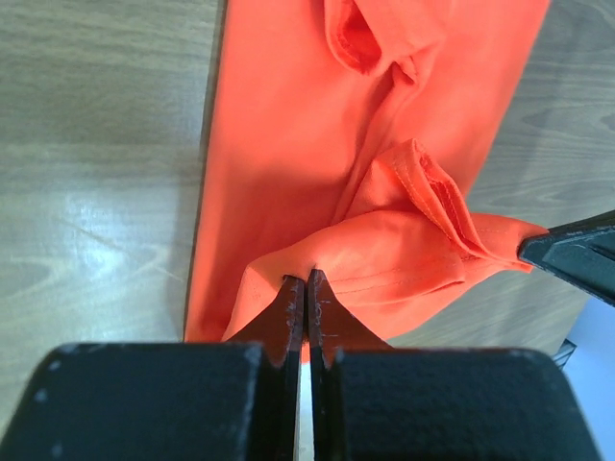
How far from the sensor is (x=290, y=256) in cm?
15.2

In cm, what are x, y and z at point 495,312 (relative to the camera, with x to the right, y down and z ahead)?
(22.1, 10.2, 44.5)

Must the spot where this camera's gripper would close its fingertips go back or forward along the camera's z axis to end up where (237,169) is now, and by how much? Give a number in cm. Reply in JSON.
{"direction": "forward", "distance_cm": 3.6}

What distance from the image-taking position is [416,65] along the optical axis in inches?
7.44

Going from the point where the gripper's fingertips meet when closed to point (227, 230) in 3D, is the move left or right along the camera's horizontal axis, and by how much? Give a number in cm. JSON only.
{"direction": "left", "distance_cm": 4.1}

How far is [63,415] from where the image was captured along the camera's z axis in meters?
0.03

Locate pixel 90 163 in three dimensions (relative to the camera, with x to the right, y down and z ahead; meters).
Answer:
(-0.093, -0.027, 0.158)

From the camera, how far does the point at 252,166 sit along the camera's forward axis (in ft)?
0.61

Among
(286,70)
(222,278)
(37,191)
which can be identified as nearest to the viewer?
(37,191)

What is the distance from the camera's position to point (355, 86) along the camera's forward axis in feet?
0.63

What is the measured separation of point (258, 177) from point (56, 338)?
0.13 metres

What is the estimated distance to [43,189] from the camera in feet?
0.50

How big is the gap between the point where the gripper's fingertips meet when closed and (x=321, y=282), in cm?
2.5

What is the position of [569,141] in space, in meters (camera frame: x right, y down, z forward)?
(0.247, -0.081, 0.355)

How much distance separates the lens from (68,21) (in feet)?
0.44

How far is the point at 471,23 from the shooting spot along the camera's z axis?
0.21m

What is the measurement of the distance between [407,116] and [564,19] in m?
0.17

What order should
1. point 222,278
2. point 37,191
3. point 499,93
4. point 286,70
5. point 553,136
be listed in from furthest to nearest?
point 553,136 > point 499,93 > point 222,278 > point 286,70 > point 37,191

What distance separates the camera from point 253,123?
0.18 meters

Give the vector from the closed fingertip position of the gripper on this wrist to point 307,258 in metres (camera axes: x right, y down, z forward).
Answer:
(0.001, -0.005, 0.000)

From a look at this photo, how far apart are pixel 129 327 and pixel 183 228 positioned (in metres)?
0.06

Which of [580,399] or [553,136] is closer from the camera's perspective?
[553,136]

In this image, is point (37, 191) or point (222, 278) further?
point (222, 278)

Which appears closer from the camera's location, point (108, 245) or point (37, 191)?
point (37, 191)

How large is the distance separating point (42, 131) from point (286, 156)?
104 millimetres

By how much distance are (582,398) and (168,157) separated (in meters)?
0.86

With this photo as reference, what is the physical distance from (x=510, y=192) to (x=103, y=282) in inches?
12.95
